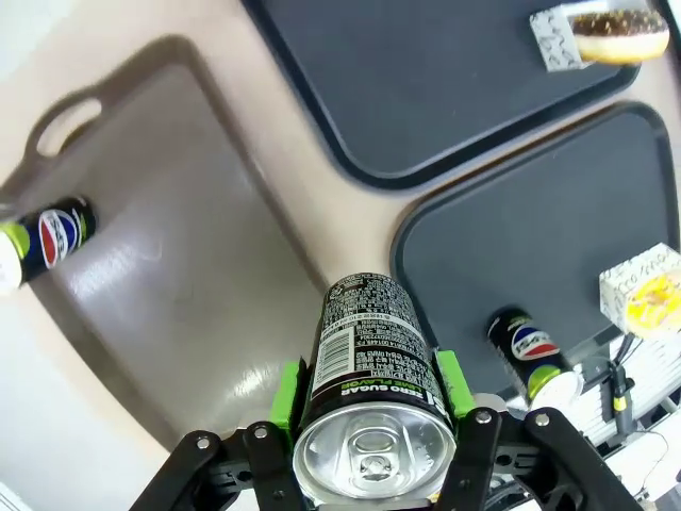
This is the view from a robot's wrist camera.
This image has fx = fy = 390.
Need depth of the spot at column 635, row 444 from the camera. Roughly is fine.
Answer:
roughly 67 centimetres
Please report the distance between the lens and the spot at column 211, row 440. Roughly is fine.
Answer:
roughly 10 centimetres
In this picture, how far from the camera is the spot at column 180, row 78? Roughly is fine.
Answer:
roughly 27 centimetres
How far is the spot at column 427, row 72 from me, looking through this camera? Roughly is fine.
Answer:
roughly 28 centimetres
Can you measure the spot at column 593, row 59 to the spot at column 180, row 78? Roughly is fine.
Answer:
roughly 33 centimetres
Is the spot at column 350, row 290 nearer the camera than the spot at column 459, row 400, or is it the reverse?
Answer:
the spot at column 459, row 400
